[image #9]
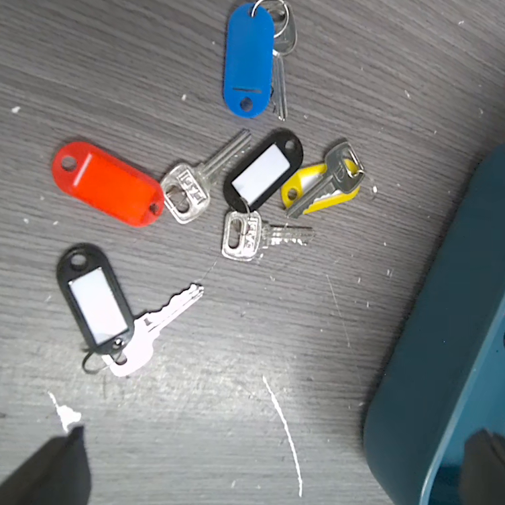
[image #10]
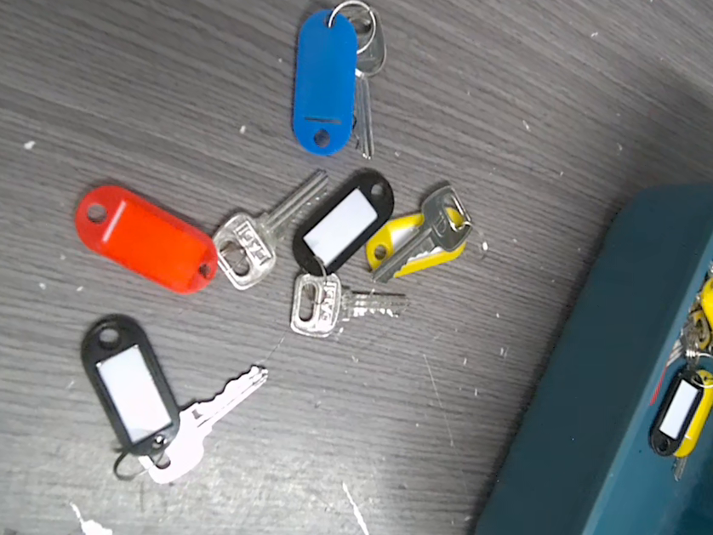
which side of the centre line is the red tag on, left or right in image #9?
left
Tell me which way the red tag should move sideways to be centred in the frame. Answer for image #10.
right
